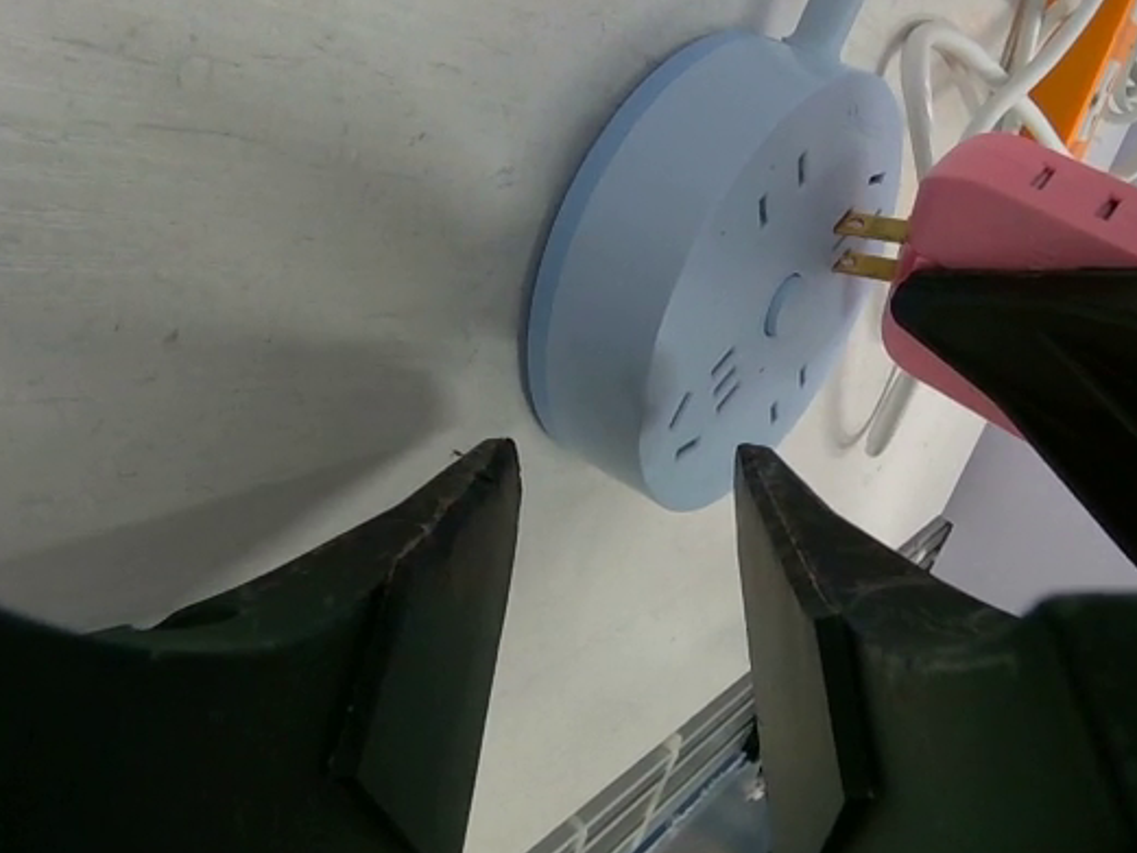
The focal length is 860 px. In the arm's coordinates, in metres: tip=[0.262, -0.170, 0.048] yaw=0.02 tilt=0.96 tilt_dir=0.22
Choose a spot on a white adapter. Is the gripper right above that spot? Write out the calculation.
White adapter: at (688, 319)
Going straight down, the gripper lands at: (495, 390)
Error right in the picture: about 0.022 m
Error up in the picture: about 0.017 m
Picture right, in the arm's axes = (cos(yaw), sin(yaw)) = (cos(0.02), sin(0.02)) = (1.000, 0.020)
Picture up, in the arm's axes = (-sin(yaw), cos(yaw)) = (-0.020, 1.000)
Move = error right * picture right + error up * picture up = 0.022 * (1.000, 0.020) + 0.017 * (-0.020, 1.000) = (0.022, 0.017) m
Target = tip + move = (0.262, -0.170) + (0.022, 0.017) = (0.284, -0.153) m
Length of the move = sqrt(0.022^2 + 0.017^2) = 0.028 m
Lined up (within 0.02 m)? 0.028 >= 0.02, so no
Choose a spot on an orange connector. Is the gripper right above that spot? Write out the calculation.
Orange connector: at (1072, 94)
Going straight down, the gripper lands at: (495, 390)
Error right in the picture: about 0.280 m
Error up in the picture: about -0.031 m (as if seen from straight overhead; perspective puts the point's pixel above the landing spot)
Picture right, in the arm's axes = (cos(yaw), sin(yaw)) = (cos(0.02), sin(0.02)) = (1.000, 0.020)
Picture up, in the arm's axes = (-sin(yaw), cos(yaw)) = (-0.020, 1.000)
Move = error right * picture right + error up * picture up = 0.280 * (1.000, 0.020) + (-0.031) * (-0.020, 1.000) = (0.281, -0.025) m
Target = tip + move = (0.262, -0.170) + (0.281, -0.025) = (0.543, -0.195) m
Length of the move = sqrt(0.281^2 + (-0.025)^2) = 0.282 m
Lined up (within 0.02 m)? 0.282 >= 0.02, so no
